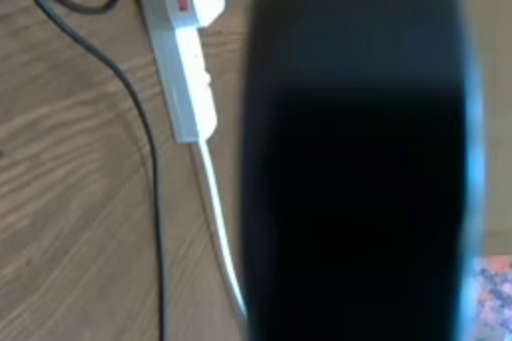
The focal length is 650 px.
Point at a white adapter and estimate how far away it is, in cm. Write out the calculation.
Position in the image: (182, 4)
Edges: (147, 25), (223, 6)
Apparent span = √((223 - 147)² + (25 - 6)²) = 78 px
Actual span ≈ 6.5 cm
Depth = focal length · actual span / apparent span = 650 · 6.5 / 78 = 54.2 cm
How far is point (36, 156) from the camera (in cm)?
37.1
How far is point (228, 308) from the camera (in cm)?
67.6
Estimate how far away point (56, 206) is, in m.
0.387
